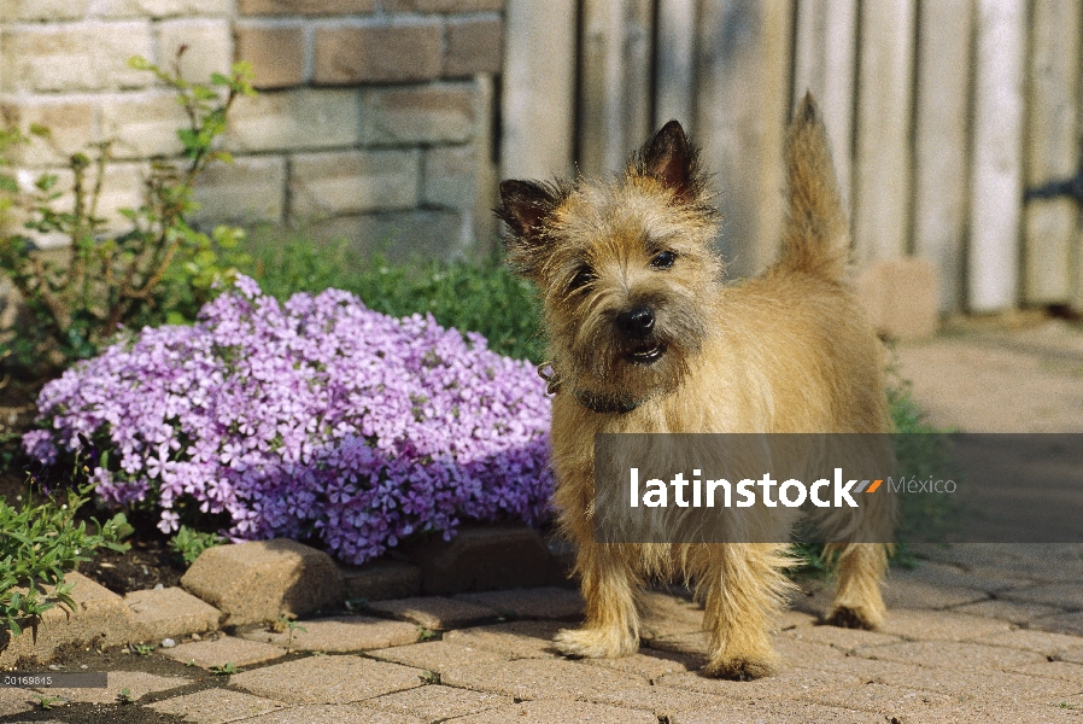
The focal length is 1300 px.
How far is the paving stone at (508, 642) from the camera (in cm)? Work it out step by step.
Opposite edges: (443, 639), (575, 623)
True size ≈ 39.5 cm
Size in the image = sqrt((575 - 443)^2 + (639 - 623)^2) = 133 px
Distance = focal length * true size / size in the image = 1300 * 39.5 / 133 = 386.1 cm
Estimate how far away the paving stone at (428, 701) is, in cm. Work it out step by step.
Opposite edges: (361, 703), (512, 702)
True size ≈ 37.7 cm
Size in the image = sqrt((512 - 361)^2 + (703 - 702)^2) = 151 px
Distance = focal length * true size / size in the image = 1300 * 37.7 / 151 = 324.6 cm
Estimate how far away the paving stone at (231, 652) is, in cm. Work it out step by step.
Opposite edges: (166, 656), (283, 648)
True size ≈ 32.8 cm
Size in the image = sqrt((283 - 166)^2 + (656 - 648)^2) = 117 px
Distance = focal length * true size / size in the image = 1300 * 32.8 / 117 = 364.4 cm
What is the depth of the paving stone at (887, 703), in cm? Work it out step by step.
Opposite edges: (808, 690), (930, 709)
True size ≈ 31.3 cm
Size in the image = sqrt((930 - 808)^2 + (709 - 690)^2) = 123 px
Distance = focal length * true size / size in the image = 1300 * 31.3 / 123 = 330.8 cm
